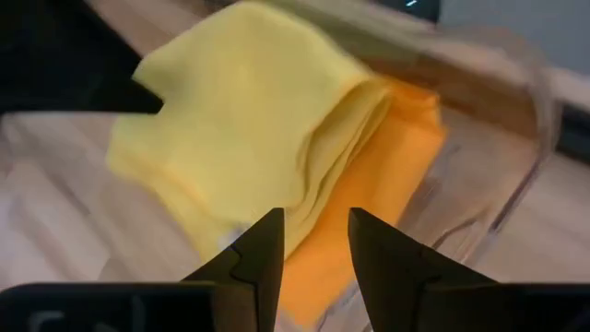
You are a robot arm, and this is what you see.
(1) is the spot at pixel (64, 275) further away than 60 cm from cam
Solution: No
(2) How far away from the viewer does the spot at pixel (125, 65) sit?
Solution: ~18.4 cm
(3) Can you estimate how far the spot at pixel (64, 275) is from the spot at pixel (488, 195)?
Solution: ~38.8 cm
